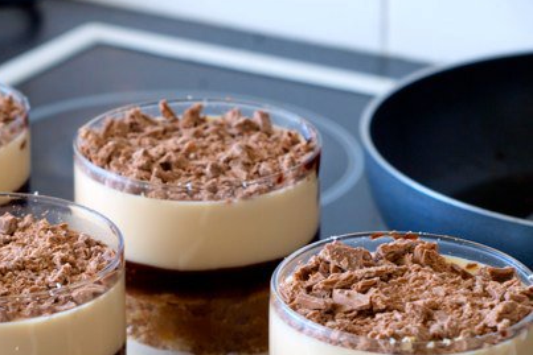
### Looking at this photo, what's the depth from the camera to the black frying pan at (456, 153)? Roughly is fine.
Around 88 cm.

